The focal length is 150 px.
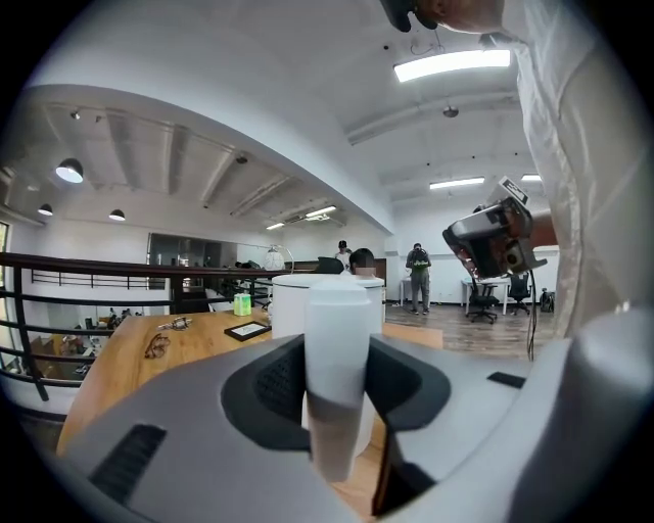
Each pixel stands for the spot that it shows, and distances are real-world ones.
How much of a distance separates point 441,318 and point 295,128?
4.194 m

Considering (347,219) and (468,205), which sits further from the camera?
(347,219)

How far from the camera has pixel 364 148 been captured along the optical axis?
2.667 metres

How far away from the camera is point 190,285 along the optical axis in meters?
4.900

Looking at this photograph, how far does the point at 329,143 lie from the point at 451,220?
378.2cm

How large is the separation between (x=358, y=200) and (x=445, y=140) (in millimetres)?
2165

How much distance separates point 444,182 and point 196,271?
4.079 m

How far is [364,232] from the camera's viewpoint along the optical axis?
16.952 feet

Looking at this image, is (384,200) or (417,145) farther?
(384,200)

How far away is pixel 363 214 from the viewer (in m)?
2.953

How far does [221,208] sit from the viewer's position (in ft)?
16.952

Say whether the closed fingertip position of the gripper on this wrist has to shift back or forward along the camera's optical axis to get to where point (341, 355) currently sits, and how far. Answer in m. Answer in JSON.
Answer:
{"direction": "back", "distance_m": 0.038}

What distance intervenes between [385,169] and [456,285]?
3.615 meters

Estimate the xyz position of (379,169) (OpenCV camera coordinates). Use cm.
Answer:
(120.3, -217.6, 325.3)

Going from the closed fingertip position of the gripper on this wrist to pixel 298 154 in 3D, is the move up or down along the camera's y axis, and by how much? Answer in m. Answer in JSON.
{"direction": "up", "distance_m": 1.256}

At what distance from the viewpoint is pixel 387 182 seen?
141.23 inches

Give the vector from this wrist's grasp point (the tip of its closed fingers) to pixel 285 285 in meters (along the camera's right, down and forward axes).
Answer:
(-0.047, -0.031, 0.025)

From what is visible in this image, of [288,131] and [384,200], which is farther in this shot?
[384,200]

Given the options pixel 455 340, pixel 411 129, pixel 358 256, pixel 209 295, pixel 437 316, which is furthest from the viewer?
pixel 209 295

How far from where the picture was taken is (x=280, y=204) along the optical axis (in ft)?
16.990

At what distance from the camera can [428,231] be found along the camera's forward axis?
3933 millimetres

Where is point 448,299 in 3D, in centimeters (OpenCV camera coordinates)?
(334.6, 110.8, 363.7)

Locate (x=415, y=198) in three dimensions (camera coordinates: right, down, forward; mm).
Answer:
(2538, -1821, 4009)

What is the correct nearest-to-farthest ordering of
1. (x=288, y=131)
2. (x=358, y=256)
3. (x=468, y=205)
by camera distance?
1. (x=358, y=256)
2. (x=288, y=131)
3. (x=468, y=205)

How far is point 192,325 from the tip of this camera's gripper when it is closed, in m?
0.720

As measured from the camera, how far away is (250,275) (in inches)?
44.09

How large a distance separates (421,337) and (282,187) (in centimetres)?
466.0
